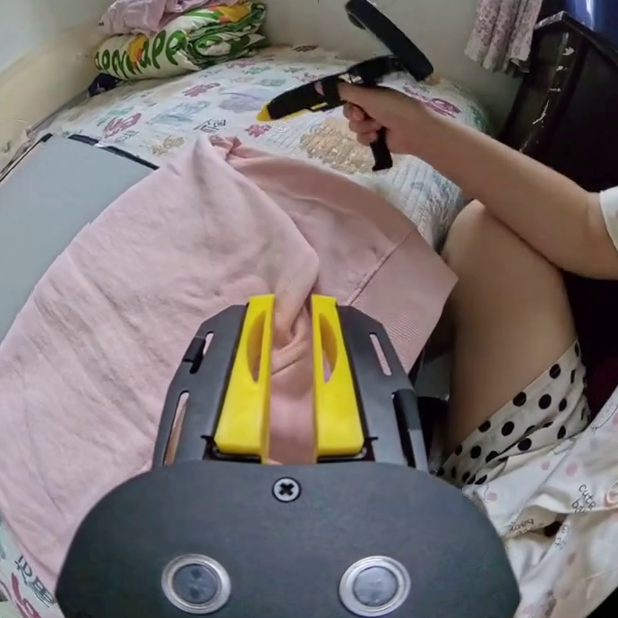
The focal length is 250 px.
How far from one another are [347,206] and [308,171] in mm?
99

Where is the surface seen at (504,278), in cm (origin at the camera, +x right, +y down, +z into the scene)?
(25.7, -3.6, 27.2)

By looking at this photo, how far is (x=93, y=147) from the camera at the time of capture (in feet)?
1.655

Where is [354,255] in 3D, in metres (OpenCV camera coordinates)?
(0.057, -0.066, 0.307)

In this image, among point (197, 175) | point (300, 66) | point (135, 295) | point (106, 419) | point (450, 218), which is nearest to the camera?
point (106, 419)

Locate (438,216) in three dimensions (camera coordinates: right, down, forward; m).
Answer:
(0.238, -0.164, 0.406)

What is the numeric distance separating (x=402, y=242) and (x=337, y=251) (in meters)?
0.099

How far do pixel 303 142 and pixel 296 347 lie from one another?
44.4 cm

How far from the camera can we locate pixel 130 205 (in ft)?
1.023

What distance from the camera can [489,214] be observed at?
29.9 centimetres

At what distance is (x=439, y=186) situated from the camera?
44.3cm

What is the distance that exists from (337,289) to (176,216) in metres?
0.246

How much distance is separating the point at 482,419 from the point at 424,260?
0.224 meters

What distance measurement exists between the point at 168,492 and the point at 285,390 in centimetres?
19.3

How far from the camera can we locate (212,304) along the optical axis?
0.827ft

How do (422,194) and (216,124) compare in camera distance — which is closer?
(422,194)

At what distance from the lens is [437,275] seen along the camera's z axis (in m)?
0.318

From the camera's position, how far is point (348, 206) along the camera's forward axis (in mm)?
348

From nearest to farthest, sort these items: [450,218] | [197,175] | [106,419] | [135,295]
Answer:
[106,419] < [135,295] < [197,175] < [450,218]

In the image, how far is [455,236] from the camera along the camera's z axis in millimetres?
352

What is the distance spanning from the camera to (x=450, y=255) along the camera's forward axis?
0.352 metres

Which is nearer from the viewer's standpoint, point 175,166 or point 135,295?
point 135,295

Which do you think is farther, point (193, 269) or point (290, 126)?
point (290, 126)
